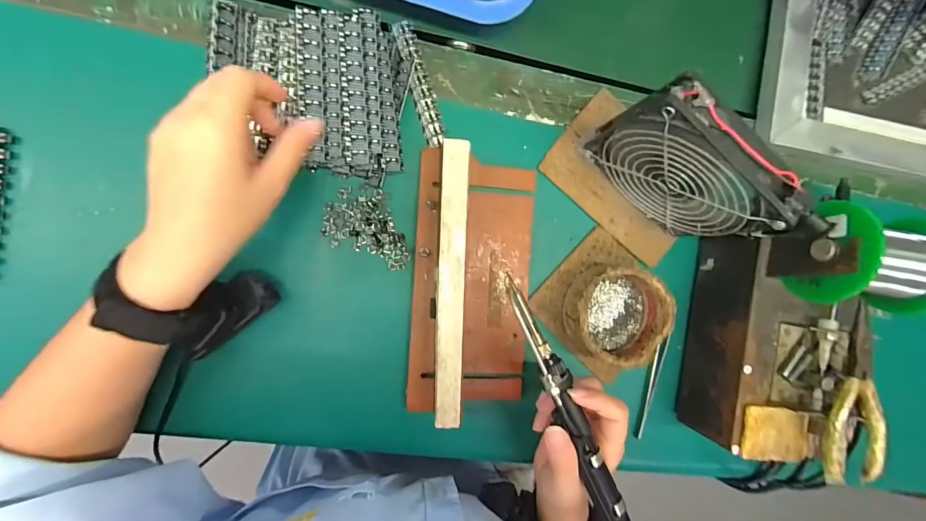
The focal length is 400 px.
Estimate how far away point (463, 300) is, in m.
0.303
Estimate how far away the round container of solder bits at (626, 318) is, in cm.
34.4
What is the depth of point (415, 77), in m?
0.334
